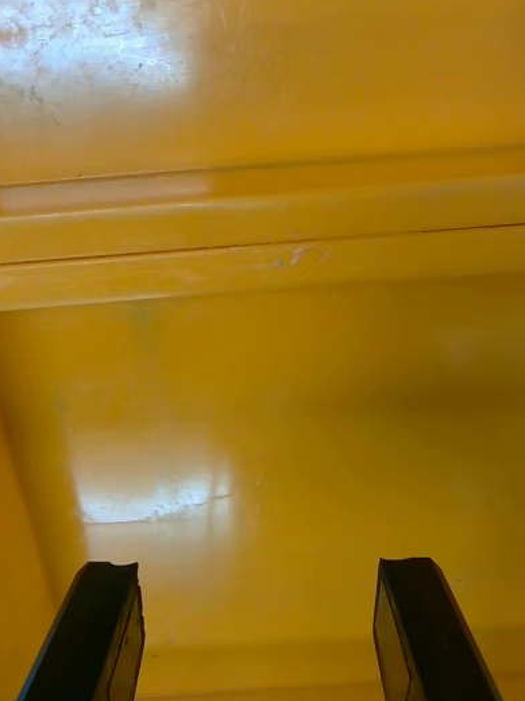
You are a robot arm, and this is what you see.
So which is further, the spot at pixel (x=73, y=85) or the spot at pixel (x=51, y=285)?
spot at pixel (x=73, y=85)

So which is further, the spot at pixel (x=34, y=359) or the spot at pixel (x=97, y=124)?
spot at pixel (x=34, y=359)

What is the depth value of the spot at pixel (x=297, y=492) in cm?
27.4

